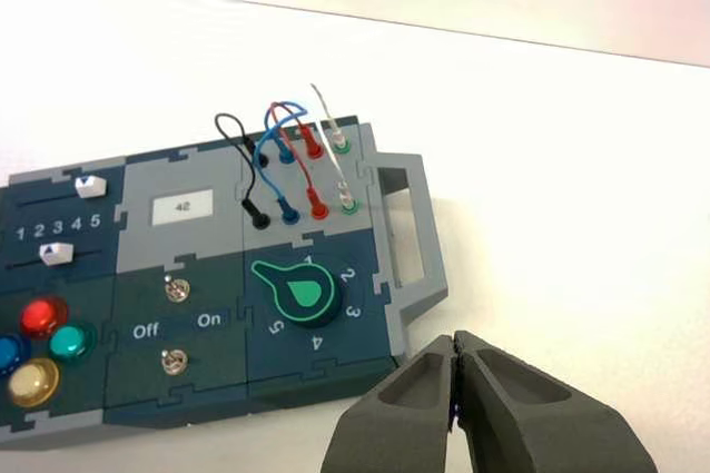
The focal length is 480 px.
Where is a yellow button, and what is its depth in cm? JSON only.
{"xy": [35, 382], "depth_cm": 31.6}
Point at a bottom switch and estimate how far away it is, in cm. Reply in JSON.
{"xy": [174, 361], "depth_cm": 32.2}
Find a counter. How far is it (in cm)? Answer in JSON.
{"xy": [625, 279], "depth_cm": 41.4}
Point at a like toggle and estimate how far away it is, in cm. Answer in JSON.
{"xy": [177, 287], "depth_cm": 34.2}
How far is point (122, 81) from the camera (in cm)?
51.9
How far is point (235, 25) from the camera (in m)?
0.54
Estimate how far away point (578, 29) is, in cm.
48.4
